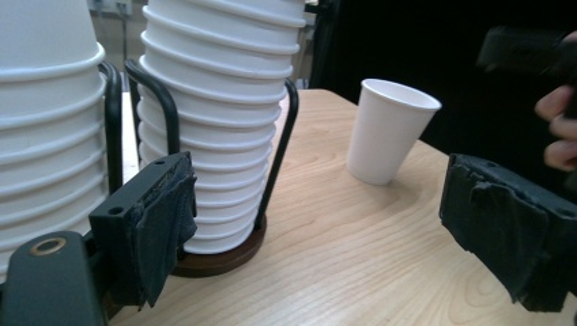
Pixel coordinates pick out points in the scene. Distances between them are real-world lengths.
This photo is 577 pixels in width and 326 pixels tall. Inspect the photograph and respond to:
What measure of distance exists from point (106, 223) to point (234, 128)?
0.344 ft

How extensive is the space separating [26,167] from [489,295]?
318mm

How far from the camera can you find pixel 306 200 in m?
0.308

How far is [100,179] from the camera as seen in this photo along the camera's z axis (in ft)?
0.457

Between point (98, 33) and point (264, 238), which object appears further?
point (98, 33)

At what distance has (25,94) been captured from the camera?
0.099 m

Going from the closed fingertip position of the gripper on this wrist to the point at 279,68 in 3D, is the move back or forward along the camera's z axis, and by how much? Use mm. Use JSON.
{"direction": "forward", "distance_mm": 49}

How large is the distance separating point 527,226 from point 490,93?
1171 mm

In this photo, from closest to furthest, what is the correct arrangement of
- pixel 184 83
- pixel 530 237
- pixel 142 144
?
pixel 530 237 → pixel 184 83 → pixel 142 144

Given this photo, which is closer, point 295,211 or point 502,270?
point 502,270

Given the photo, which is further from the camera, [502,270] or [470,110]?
[470,110]

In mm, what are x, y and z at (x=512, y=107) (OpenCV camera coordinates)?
(731, -180, 955)

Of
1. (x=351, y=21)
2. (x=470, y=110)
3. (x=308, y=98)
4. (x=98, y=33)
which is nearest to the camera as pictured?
(x=308, y=98)

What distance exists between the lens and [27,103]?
10.0cm

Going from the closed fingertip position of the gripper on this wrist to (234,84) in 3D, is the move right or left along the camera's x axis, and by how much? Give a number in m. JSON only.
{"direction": "left", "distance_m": 0.037}

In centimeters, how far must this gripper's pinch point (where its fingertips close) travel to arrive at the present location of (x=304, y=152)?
28.8

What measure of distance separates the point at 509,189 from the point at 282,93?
129 mm

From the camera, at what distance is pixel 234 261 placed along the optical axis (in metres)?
0.212

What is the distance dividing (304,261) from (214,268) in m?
0.072

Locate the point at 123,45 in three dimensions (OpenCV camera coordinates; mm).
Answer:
(-772, -552, 1371)

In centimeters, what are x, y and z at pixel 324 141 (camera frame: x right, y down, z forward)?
(5.4, -3.2, 44.3)

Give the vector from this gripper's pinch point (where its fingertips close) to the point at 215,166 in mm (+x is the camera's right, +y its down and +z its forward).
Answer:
(-52, -6, 58)

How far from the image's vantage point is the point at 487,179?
0.271 feet

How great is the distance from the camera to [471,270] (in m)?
0.267

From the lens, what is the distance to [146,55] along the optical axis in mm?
155

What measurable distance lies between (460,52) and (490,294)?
1.099 m

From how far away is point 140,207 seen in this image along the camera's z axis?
70 millimetres
